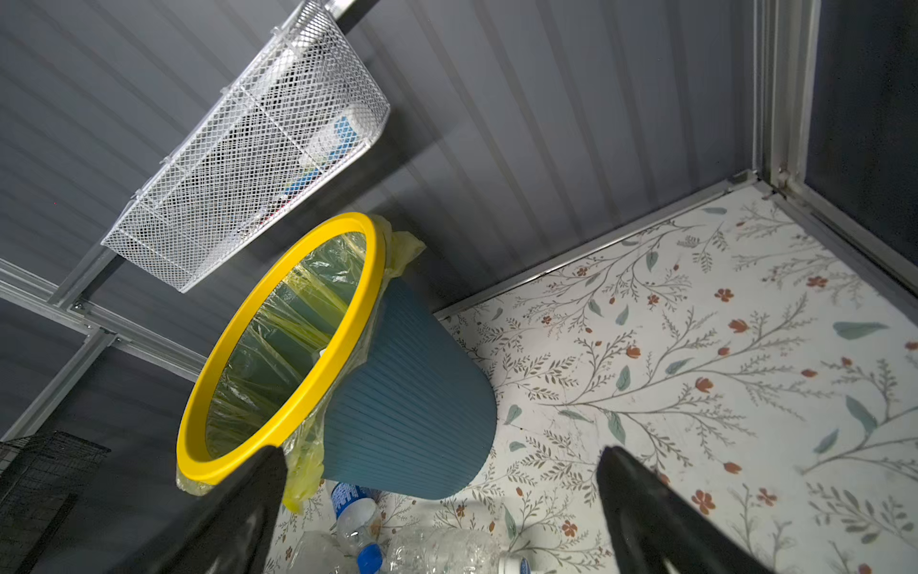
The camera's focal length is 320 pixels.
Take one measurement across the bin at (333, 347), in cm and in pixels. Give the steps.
Real size ≈ 27.4 cm
Edge pixels: (319, 226), (339, 481)
Apparent size = sqrt((339 - 319)^2 + (481 - 226)^2) = 256 px
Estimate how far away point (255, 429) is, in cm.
36.2
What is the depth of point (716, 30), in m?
0.355
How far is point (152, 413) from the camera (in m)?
0.735
